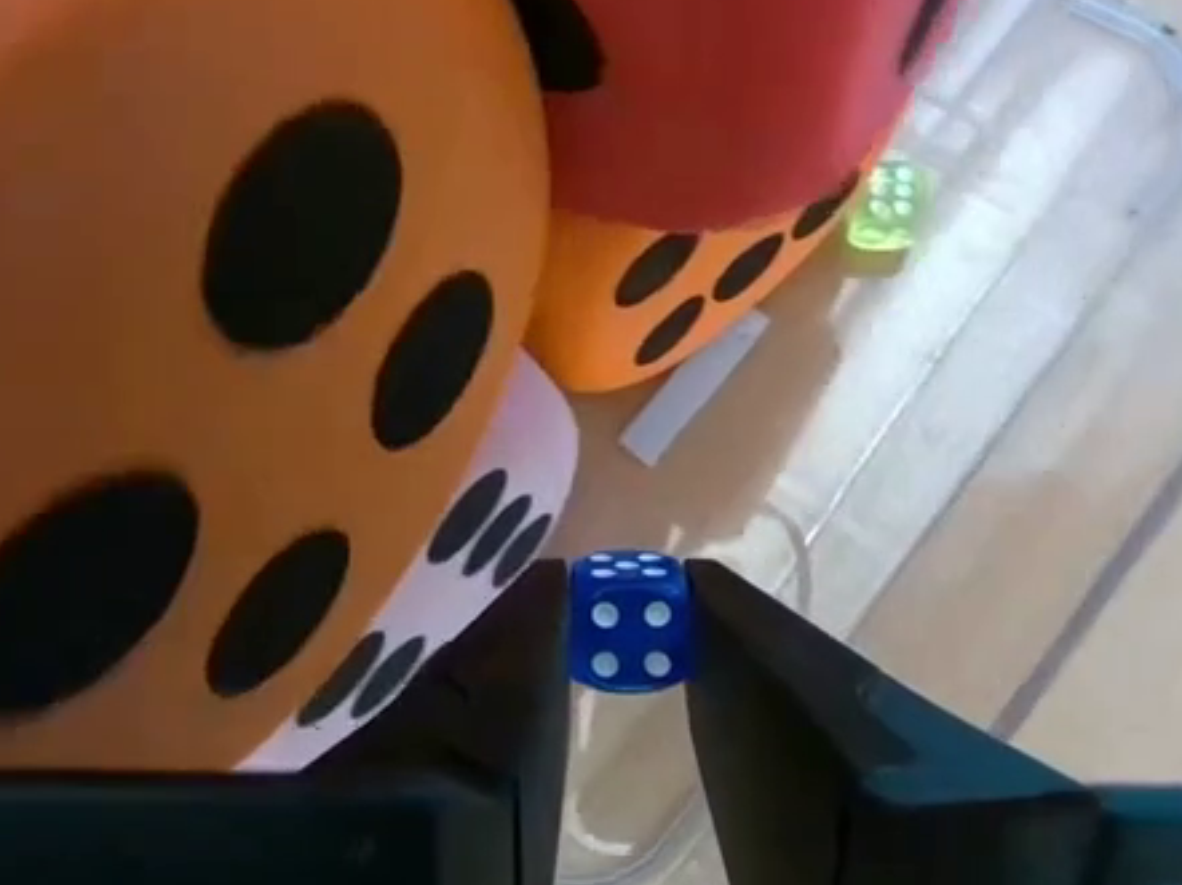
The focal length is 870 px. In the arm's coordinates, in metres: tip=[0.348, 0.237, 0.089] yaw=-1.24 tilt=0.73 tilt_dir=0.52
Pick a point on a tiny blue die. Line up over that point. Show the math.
Tiny blue die: pixel (627, 621)
Where the gripper would land: (617, 597)
Offset right in the picture ≈ 0.002 m
Offset up in the picture ≈ -0.005 m
Picture right, in the arm's axes = (cos(yaw), sin(yaw)) = (cos(-1.24), sin(-1.24)) = (0.325, -0.946)
Picture up, in the arm's axes = (-sin(yaw), cos(yaw)) = (0.946, 0.325)
Move = offset right × picture right + offset up × picture up = 0.002 × (0.325, -0.946) + (-0.005) × (0.946, 0.325) = (-0.004, -0.004) m
Goal = tip + move = (0.348, 0.237) + (-0.004, -0.004) = (0.344, 0.233) m
Distance to move = √((-0.004)² + (-0.004)²) = 0.006 m
Lined up before moving (within 0.02 m)? 0.006 < 0.02, so yes
